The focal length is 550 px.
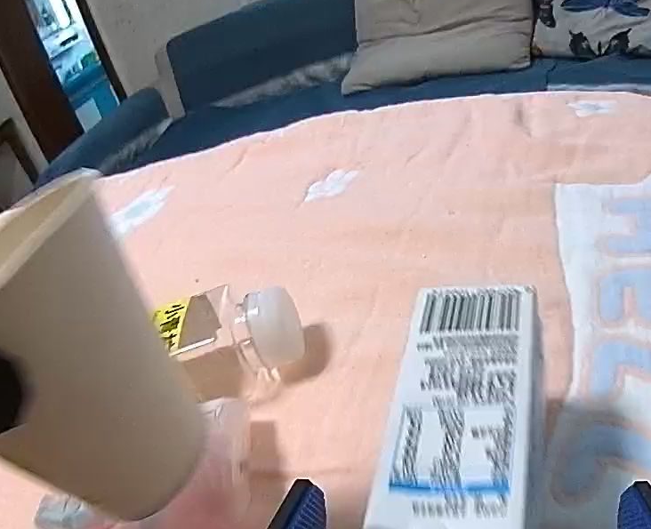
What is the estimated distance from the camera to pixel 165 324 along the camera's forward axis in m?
0.281

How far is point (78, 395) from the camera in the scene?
0.125 meters

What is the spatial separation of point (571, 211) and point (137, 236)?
39.6 cm

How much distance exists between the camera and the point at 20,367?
111 millimetres

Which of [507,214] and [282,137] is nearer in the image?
[507,214]

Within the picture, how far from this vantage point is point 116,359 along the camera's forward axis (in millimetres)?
135

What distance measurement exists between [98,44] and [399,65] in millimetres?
1655

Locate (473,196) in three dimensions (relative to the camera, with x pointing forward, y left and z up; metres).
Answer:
(0.349, -0.095, 0.045)

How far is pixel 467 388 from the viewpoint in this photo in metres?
0.147

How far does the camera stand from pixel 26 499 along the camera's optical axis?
11.43 inches

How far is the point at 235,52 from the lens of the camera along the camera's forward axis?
6.764ft

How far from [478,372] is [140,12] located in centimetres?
257.9

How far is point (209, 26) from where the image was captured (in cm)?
204.7

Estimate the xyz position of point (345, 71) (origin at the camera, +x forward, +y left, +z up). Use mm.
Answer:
(1922, -42, 702)

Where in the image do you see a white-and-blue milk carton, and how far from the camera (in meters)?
(458, 461), 0.131 meters

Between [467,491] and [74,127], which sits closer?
[467,491]

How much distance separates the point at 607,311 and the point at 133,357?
0.204 metres

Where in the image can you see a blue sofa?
(461,93)

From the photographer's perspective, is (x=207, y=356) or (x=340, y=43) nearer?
(x=207, y=356)
